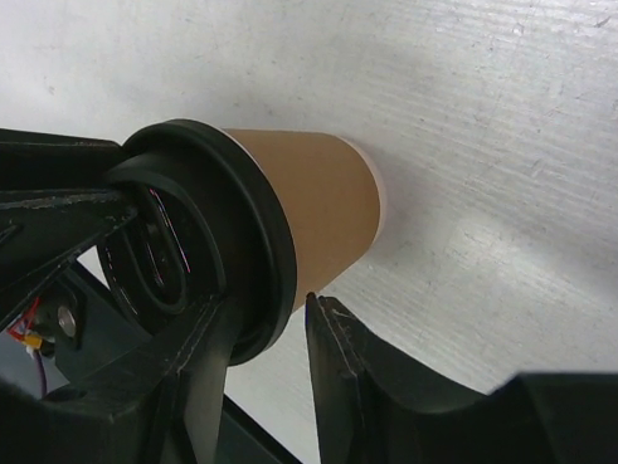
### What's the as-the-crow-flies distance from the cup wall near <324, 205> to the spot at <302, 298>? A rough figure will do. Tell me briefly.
Just about 33mm.

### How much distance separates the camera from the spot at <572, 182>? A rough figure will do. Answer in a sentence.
I'd say 183mm.

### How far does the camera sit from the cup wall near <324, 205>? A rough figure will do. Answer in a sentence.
The cup wall near <324, 205> sits about 174mm away.

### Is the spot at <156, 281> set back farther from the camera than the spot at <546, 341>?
nope

